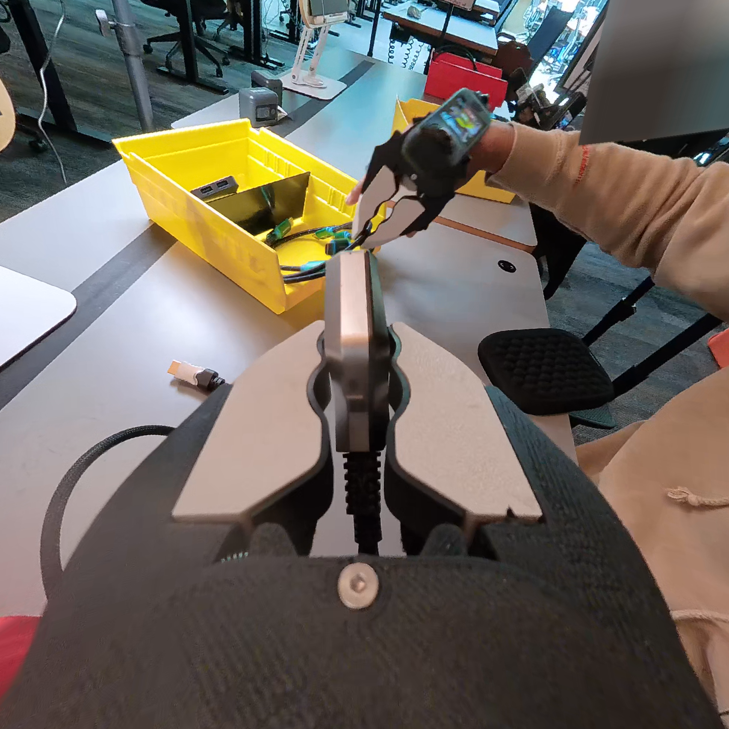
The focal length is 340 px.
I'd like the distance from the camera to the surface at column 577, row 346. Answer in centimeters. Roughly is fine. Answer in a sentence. In this image, the depth of the surface at column 577, row 346 is roughly 50 centimeters.
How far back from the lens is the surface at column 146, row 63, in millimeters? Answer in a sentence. Looking through the camera, the surface at column 146, row 63 is about 2695 millimeters away.
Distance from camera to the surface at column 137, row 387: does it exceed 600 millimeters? Nope.
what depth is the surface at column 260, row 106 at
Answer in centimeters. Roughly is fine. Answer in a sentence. The surface at column 260, row 106 has a depth from the camera of 70 centimeters.
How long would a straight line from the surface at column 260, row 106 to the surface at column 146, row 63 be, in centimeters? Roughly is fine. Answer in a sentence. Between the surface at column 260, row 106 and the surface at column 146, row 63, the distance is 319 centimeters.
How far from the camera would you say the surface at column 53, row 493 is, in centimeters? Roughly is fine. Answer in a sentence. The range from the camera to the surface at column 53, row 493 is 27 centimeters.
